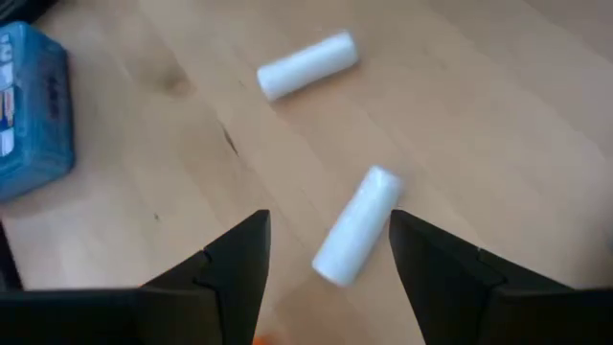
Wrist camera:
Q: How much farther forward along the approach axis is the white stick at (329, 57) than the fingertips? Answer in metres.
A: 0.146 m
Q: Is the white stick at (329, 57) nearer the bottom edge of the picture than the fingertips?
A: no
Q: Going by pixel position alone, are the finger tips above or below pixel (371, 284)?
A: above
